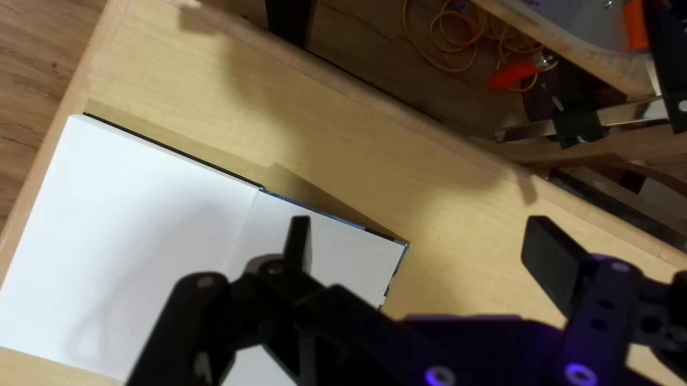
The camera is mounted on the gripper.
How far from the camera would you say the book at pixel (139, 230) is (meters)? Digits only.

0.399

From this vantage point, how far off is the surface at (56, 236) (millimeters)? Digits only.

386

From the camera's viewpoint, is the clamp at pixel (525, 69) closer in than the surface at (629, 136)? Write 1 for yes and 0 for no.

1

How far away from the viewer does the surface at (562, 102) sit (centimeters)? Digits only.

39.3

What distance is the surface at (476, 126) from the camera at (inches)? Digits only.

49.8

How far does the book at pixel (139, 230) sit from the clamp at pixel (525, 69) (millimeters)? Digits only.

434

